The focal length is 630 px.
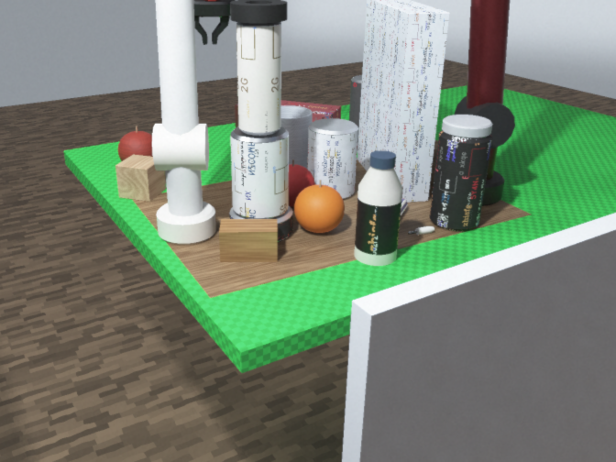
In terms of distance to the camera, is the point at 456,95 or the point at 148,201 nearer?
the point at 148,201

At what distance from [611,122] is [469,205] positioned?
2.301 feet

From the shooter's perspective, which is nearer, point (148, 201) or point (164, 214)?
point (164, 214)

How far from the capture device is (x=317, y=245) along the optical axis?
0.836m

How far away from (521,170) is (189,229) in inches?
23.78

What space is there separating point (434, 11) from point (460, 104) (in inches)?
6.03

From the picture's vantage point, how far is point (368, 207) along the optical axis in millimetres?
760

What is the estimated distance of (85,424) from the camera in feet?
5.842

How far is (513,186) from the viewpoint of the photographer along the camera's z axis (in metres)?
1.040

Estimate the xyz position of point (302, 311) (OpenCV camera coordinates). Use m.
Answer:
(-0.006, 0.088, 0.694)

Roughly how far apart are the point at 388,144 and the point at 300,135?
134 mm

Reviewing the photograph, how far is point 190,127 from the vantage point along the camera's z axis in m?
0.782

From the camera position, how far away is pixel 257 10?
708mm

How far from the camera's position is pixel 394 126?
0.933m

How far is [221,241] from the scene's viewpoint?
775mm

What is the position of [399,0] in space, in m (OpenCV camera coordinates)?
(0.140, -0.355, 0.987)

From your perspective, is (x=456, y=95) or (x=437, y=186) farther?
(x=456, y=95)
